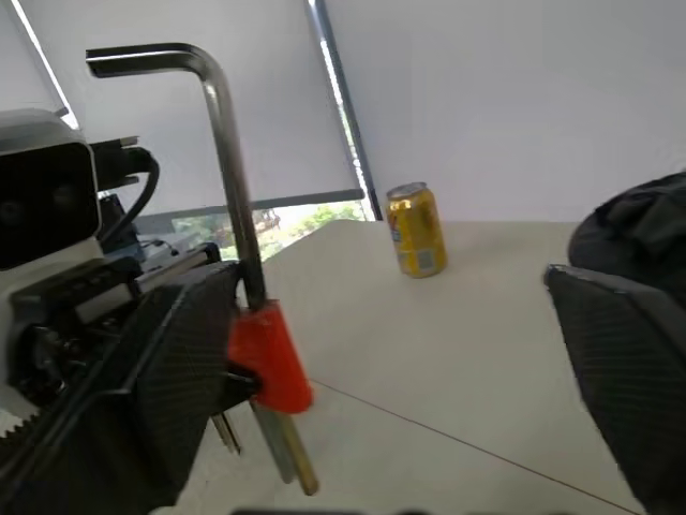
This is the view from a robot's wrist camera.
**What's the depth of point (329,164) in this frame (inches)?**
41.0 in

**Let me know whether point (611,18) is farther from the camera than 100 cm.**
nope

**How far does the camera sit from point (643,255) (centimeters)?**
35.1 cm

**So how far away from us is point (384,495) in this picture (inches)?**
10.8 in

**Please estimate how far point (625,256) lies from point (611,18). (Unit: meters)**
0.404 m

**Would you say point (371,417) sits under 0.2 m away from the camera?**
nope

